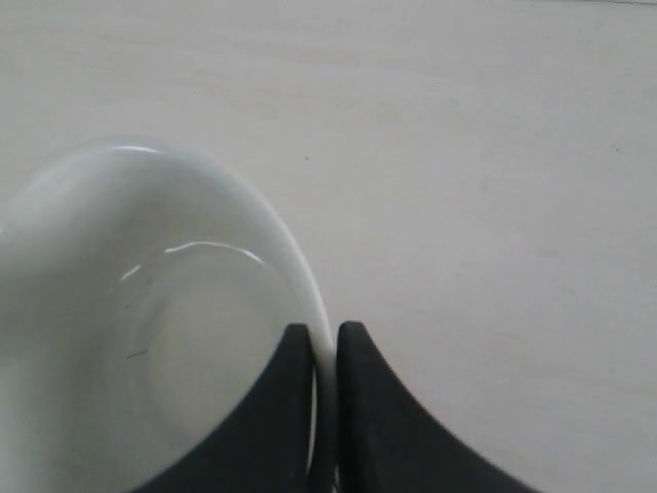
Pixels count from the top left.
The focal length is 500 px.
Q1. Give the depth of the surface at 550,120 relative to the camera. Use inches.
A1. 12.9

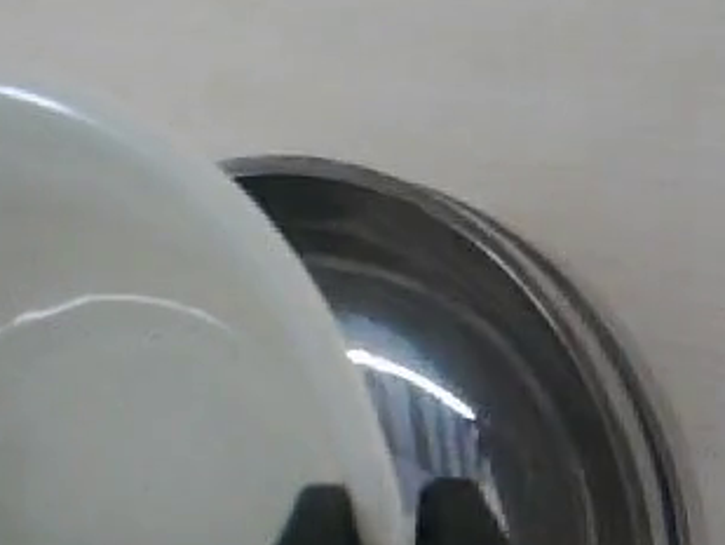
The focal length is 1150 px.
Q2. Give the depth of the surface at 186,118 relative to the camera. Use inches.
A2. 12.3

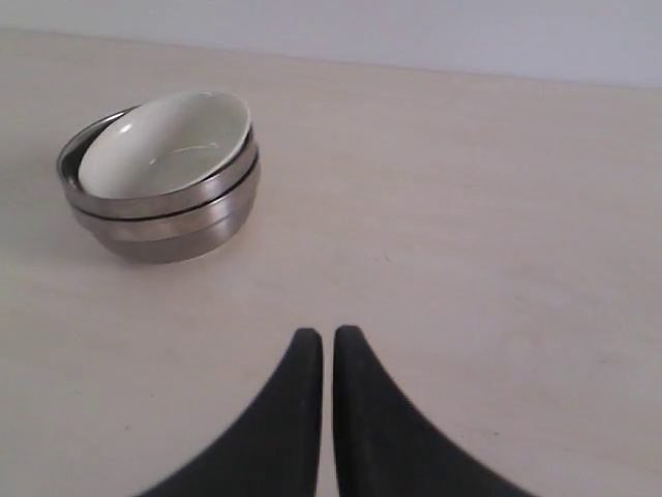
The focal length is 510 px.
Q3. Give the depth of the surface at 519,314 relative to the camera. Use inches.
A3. 13.3

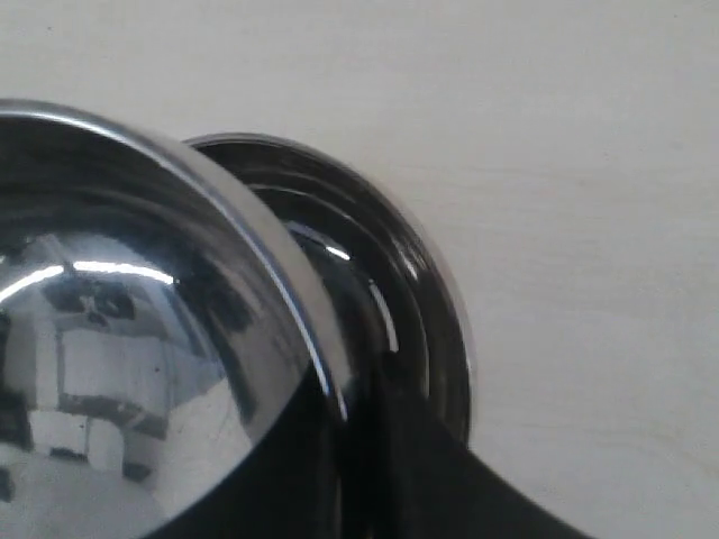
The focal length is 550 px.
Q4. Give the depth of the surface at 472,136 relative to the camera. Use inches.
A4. 7.9

